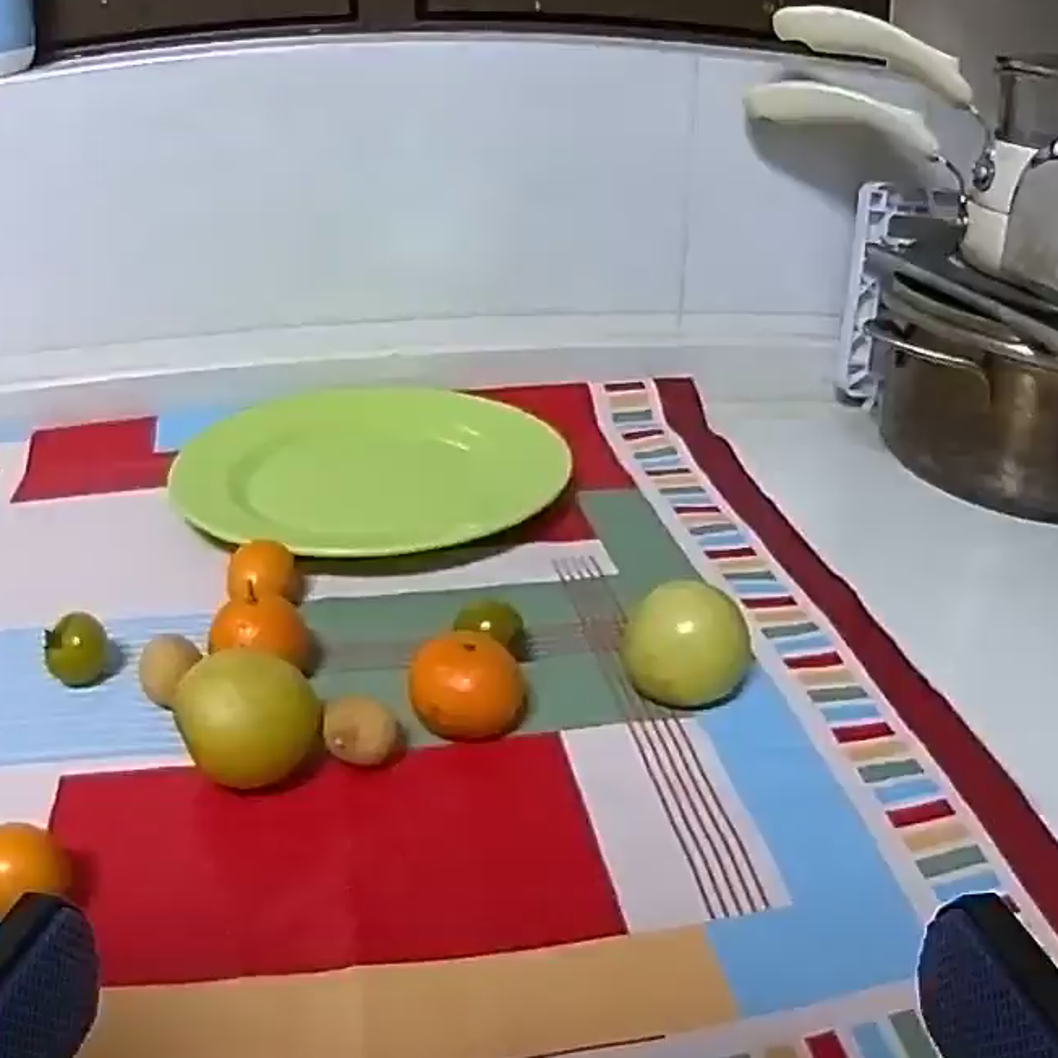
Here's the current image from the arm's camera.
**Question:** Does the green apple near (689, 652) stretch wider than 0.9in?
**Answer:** yes

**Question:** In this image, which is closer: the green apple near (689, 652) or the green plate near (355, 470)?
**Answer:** Should be the green apple.

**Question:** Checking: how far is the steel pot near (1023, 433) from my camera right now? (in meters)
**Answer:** Its depth is about 0.523m.

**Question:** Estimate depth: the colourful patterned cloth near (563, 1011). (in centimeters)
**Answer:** It's roughly 26.4cm from the lens.

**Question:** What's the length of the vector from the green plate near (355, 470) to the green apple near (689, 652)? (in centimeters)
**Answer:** Somewhere around 26.1cm.

